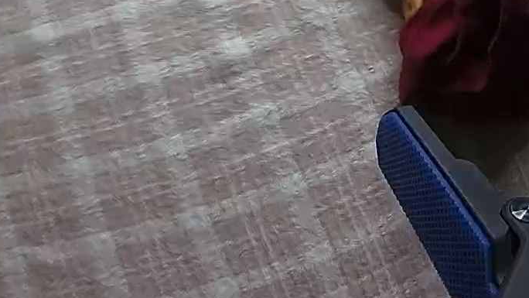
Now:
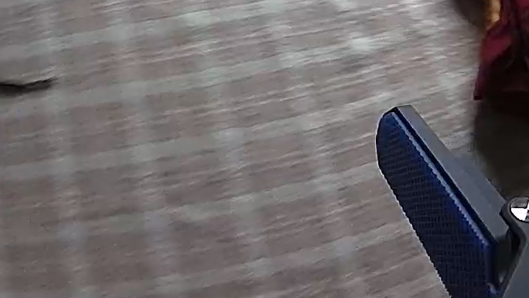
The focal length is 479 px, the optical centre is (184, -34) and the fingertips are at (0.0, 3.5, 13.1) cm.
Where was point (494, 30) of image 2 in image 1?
[422, 15]
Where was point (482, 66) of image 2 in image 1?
[408, 60]
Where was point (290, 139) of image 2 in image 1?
[150, 167]
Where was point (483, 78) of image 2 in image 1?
[412, 76]
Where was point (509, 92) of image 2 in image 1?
[454, 92]
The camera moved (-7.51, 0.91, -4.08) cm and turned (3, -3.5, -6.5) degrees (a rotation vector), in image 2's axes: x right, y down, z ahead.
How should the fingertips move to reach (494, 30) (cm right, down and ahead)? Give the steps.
Same point in image 1: (422, 15)
Lens distortion: too large to triangulate
Estimated depth ≈ 26.2 cm
Right of the camera ≈ 20.2 cm
Down from the camera ≈ 4.2 cm
Offset = (right, down, depth) − fingertips = (20.2, 4.2, 26.2) − (0.0, 3.5, 13.1) = (20.2, 0.7, 13.1) cm
If I closed now, would that point be between the fingertips? no
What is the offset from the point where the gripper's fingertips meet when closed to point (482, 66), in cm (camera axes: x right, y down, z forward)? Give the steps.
Same point in image 1: (408, 60)
Lens distortion: too large to triangulate
Estimated depth ≈ 25.7 cm
Right of the camera ≈ 19.0 cm
Down from the camera ≈ 6.3 cm
Offset = (right, down, depth) − fingertips = (19.0, 6.3, 25.7) − (0.0, 3.5, 13.1) = (19.0, 2.8, 12.6) cm
If I closed now, would that point be between the fingertips? no
